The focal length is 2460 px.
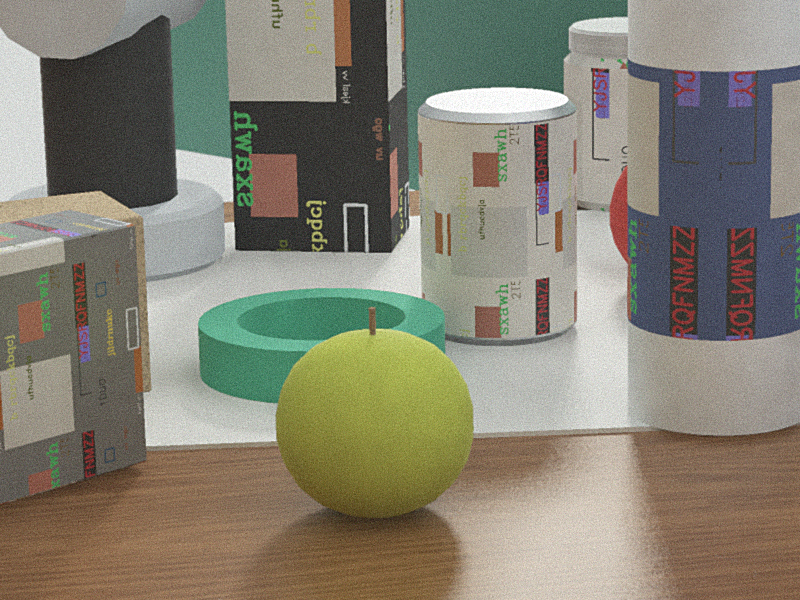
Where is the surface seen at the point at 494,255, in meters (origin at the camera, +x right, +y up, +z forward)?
(0.043, 0.020, 1.129)

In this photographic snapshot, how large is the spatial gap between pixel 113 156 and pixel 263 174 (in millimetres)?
91

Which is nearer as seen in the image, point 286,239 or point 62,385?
point 62,385

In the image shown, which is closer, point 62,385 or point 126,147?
point 62,385

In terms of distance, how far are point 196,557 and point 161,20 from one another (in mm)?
466

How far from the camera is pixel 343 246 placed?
52.46 inches

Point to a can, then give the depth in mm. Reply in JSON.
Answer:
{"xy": [499, 214], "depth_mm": 1124}

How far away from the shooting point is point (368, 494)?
0.896 metres

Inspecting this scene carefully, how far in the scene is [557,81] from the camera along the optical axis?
18.571ft

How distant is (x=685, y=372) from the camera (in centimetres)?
100.2

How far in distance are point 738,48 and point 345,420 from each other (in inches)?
8.76

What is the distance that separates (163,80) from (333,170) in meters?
0.105

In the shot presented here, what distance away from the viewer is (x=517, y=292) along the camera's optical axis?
113.3 centimetres

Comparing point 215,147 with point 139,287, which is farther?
point 215,147

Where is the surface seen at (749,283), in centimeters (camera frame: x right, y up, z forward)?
(14.1, 0.7, 98.9)

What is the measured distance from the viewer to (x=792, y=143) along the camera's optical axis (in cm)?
98.4

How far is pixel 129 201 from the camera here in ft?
4.224

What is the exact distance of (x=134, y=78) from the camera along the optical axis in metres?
1.274
